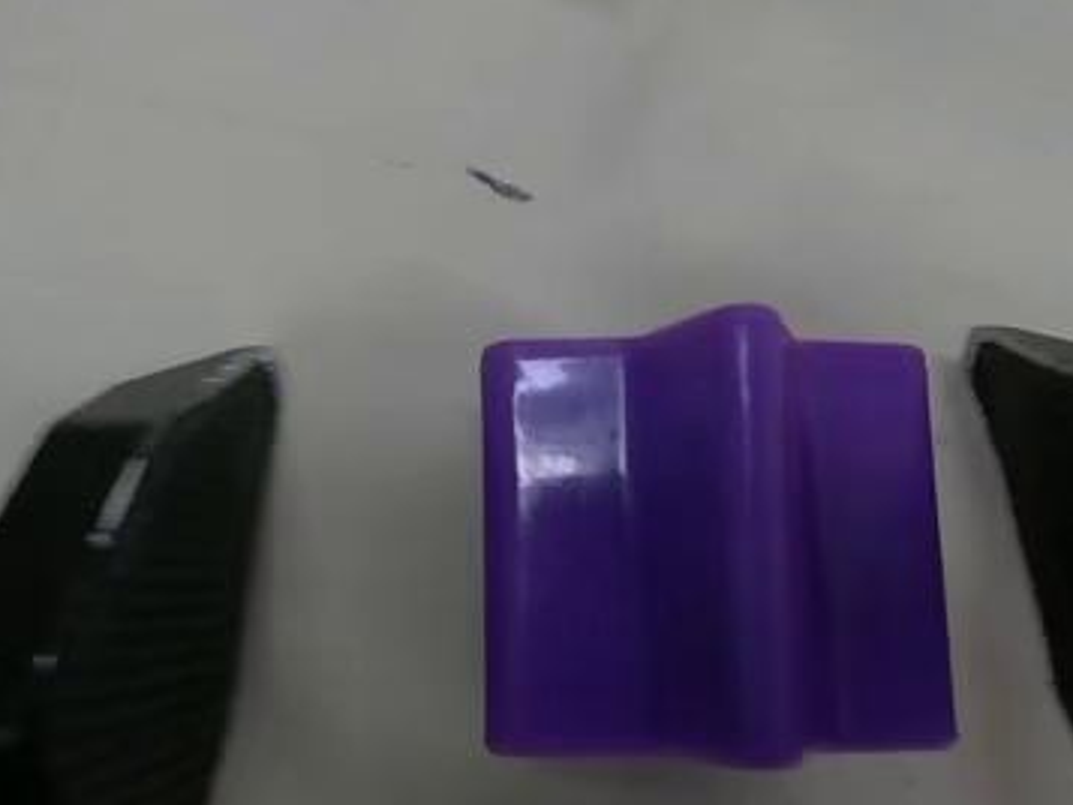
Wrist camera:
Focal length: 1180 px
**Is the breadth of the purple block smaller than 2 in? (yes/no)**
Yes

